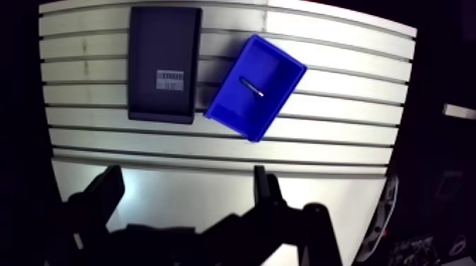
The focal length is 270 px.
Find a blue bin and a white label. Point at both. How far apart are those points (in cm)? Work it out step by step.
Blue bin: at (266, 71), depth ≈ 48.4 cm
White label: at (169, 82), depth ≈ 48.1 cm
Gap across the image ≈ 17.9 cm
Depth gap = 48.4 - 48.1 = 0.3 cm
Straight-line distance = √(gap across the image² + depth gap²) = √(17.9² + 0.3²) = 17.9 cm
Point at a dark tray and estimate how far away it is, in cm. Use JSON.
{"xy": [164, 32], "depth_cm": 44.5}
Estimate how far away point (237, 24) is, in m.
0.45
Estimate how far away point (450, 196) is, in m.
1.74
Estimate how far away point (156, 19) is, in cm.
43.5
